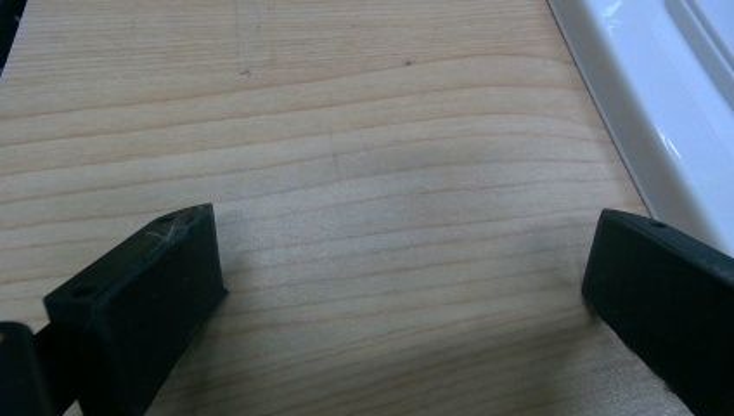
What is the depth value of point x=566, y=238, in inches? 4.0 in
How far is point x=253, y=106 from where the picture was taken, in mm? 120 mm
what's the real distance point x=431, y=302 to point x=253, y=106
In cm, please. 8.1 cm
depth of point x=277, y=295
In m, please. 0.096 m
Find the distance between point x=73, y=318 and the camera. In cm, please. 5.3 cm
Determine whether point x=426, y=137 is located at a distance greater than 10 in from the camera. no
